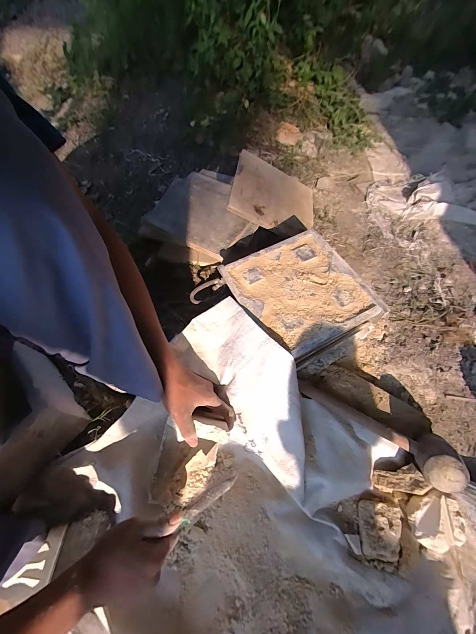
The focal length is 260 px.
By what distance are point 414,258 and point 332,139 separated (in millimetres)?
557

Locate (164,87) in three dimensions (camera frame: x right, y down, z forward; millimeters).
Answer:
(-301, -941, 1067)

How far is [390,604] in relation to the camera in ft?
1.241

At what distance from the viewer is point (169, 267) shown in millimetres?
686

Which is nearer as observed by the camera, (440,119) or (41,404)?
(41,404)

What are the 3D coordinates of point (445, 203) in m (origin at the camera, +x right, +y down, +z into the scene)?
(0.582, -0.319, 0.730)

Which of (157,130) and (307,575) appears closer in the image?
(307,575)

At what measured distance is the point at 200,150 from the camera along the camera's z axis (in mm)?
894

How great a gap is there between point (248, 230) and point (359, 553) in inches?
26.52

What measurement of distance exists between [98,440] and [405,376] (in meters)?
0.583

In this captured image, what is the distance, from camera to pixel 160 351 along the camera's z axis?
41.0 cm

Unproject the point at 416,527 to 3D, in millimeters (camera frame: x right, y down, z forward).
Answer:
(276, 325, 402)

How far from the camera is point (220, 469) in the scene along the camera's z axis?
0.466 metres

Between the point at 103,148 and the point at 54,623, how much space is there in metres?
1.133

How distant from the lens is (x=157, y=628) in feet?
1.196

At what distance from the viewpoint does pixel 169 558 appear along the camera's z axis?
40.6 centimetres

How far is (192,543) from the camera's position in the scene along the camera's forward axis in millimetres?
412

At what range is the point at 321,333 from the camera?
0.444m

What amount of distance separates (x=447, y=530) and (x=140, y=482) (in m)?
0.481

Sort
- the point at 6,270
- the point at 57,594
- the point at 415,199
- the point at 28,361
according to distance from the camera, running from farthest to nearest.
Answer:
1. the point at 415,199
2. the point at 28,361
3. the point at 57,594
4. the point at 6,270

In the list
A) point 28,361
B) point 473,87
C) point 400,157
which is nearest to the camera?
point 28,361

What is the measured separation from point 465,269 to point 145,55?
1.418m

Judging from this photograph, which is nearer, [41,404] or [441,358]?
[41,404]
